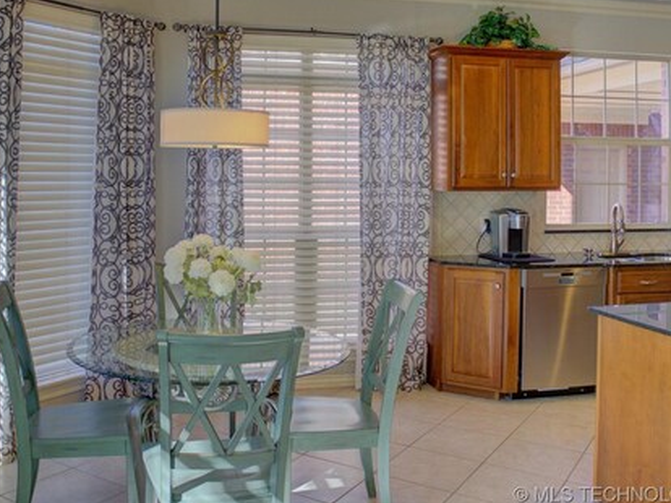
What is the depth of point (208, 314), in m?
2.74
